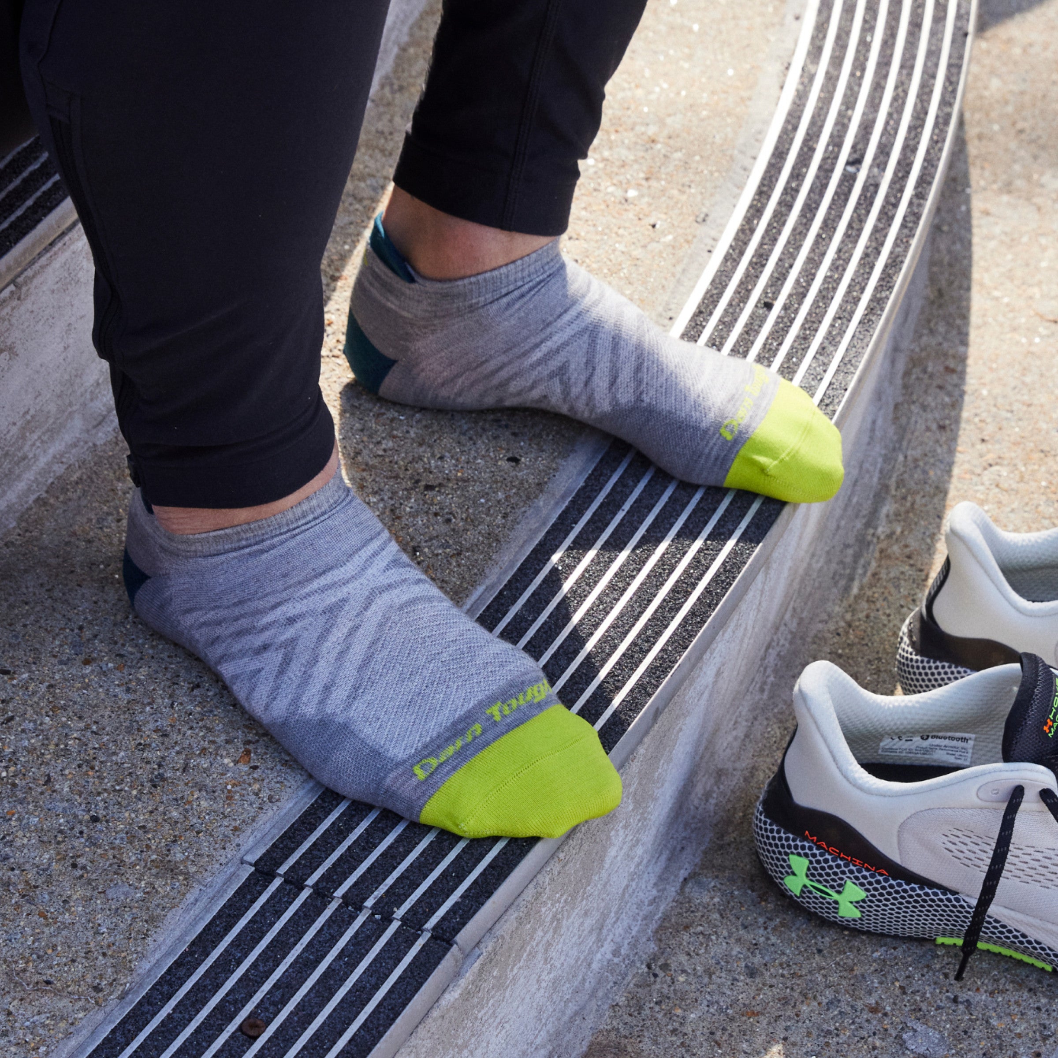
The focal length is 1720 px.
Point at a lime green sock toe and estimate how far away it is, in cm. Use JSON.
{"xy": [529, 782], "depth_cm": 72.5}
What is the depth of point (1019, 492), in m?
1.048
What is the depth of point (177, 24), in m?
0.594
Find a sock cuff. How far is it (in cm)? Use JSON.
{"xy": [235, 533], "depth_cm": 74.6}
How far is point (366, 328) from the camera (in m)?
0.892
